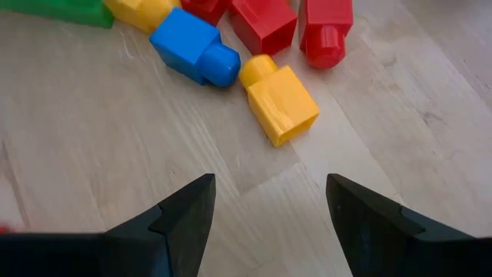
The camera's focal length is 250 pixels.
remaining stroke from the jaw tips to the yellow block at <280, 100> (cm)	5.7
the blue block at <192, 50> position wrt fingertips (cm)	4.7 to the left, 5.4 up, 7.9 forward
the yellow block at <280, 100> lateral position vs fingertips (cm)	1.0 to the right
